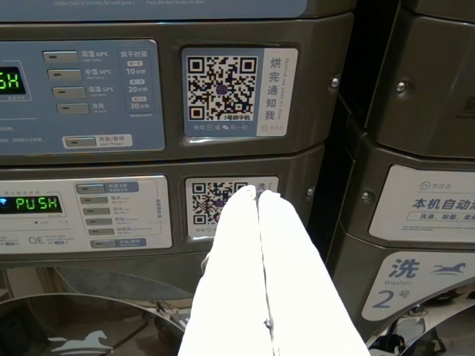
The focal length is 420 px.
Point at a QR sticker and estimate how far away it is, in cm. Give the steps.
Pixel: (222, 75)
Opposite edges: (187, 88), (256, 88)
Span in pixels = 256 - 187 = 69 px
True span ≈ 6.2 cm
Distance = focal length · true span / span in pixels = 420 · 6.2 / 69 = 37.7 cm
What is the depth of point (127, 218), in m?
0.459
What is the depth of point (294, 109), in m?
0.395
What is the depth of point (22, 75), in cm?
34.4
